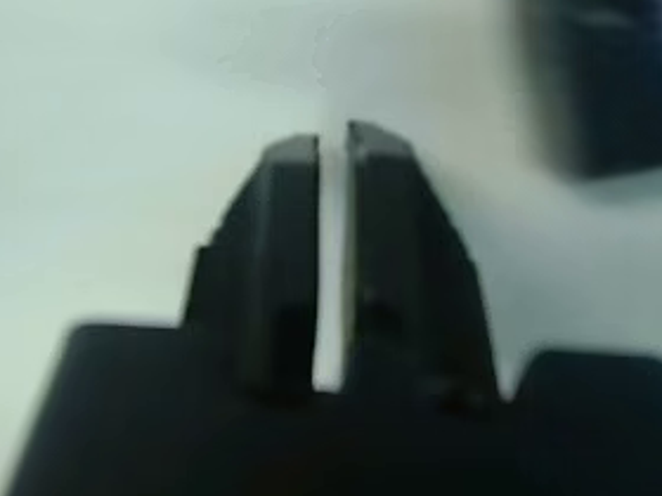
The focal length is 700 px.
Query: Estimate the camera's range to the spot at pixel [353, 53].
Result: Depth: 11.7 centimeters.
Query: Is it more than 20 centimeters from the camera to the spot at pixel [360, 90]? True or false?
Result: false
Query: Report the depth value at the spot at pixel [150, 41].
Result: Estimated at 11.5 centimeters.
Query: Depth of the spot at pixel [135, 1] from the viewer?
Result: 11.4 centimeters.
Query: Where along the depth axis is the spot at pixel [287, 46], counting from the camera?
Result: Somewhere near 11.6 centimeters.
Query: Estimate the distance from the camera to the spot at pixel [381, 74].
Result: I'd estimate 11.8 centimeters.
